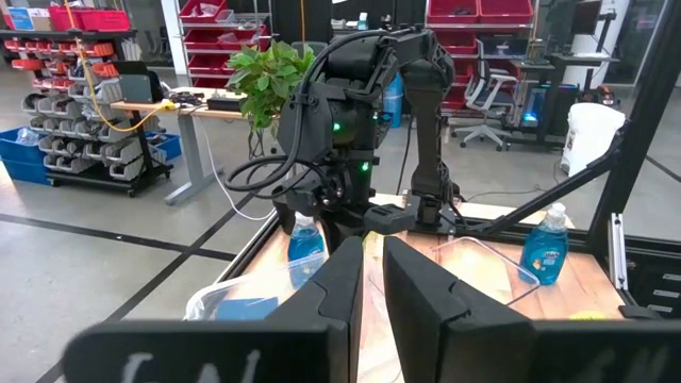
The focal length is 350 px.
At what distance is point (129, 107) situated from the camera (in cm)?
239.8

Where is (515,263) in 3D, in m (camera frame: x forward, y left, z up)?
(0.715, -0.359, -0.143)

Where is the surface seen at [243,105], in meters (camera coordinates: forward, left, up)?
(0.704, 0.205, 0.182)

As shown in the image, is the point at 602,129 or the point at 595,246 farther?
the point at 602,129

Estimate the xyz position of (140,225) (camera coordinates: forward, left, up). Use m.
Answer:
(2.473, 1.463, -0.219)

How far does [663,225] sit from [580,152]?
2.679 ft

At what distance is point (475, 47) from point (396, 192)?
2299mm

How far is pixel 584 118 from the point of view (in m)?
2.948

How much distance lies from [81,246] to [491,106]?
402.3 cm

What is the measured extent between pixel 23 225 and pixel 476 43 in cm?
457.6

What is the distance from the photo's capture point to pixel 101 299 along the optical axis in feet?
5.904

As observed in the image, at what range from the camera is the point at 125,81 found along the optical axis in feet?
7.860

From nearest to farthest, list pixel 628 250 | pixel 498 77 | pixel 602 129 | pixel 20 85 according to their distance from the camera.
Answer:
pixel 628 250, pixel 602 129, pixel 498 77, pixel 20 85

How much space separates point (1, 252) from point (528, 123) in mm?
4637

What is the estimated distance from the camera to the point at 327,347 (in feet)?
0.123

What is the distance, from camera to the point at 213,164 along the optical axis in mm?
3182

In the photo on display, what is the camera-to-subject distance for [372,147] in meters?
0.406

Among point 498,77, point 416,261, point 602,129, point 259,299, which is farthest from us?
point 498,77

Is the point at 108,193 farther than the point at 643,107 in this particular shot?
Yes

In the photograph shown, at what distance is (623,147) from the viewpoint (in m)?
0.644

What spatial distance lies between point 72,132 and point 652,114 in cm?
342.7

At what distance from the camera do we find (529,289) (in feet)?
2.146

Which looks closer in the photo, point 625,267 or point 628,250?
point 625,267
